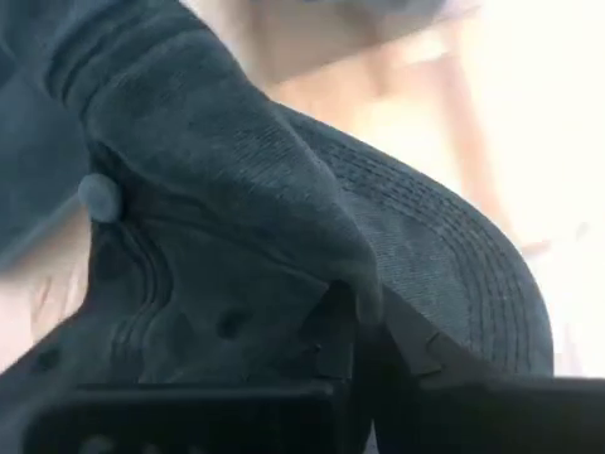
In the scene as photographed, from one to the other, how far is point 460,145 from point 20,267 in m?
0.32

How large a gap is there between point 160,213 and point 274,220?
0.04 metres

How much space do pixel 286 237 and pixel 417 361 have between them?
57 millimetres

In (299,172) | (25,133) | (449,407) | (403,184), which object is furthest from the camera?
(25,133)

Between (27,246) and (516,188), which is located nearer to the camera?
(27,246)

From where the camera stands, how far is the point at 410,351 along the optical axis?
0.221 ft

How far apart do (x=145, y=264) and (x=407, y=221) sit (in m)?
0.09

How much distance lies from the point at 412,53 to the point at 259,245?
0.26m

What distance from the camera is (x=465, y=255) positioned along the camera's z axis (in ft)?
0.45

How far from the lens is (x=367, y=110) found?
0.995ft

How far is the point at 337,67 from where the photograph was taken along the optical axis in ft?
1.02

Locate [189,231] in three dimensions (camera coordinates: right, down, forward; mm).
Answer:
(-35, 1, 127)

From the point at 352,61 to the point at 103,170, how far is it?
233mm

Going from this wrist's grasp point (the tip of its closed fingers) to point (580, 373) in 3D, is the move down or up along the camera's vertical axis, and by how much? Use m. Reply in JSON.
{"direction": "down", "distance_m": 0.081}

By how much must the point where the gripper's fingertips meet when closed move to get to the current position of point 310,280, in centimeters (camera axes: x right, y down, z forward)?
(-1.2, -0.4, 0.7)

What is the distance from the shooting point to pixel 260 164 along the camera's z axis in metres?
0.11

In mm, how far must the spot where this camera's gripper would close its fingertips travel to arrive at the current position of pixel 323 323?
33

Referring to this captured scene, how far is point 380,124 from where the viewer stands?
0.989 ft

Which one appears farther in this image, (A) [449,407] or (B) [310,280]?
(B) [310,280]

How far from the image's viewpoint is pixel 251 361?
12.2 cm

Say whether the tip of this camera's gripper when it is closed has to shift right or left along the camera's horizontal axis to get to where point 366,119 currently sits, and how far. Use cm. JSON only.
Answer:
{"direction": "right", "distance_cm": 3.3}

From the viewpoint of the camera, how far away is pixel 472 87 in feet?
1.02

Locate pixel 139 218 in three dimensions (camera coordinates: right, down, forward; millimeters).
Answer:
(-53, -3, 134)

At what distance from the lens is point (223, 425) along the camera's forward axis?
35mm

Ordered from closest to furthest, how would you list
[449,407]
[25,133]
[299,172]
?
[449,407] < [299,172] < [25,133]

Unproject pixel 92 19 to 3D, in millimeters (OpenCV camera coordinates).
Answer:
(-60, -59, 118)

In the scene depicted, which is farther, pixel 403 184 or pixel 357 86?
pixel 357 86
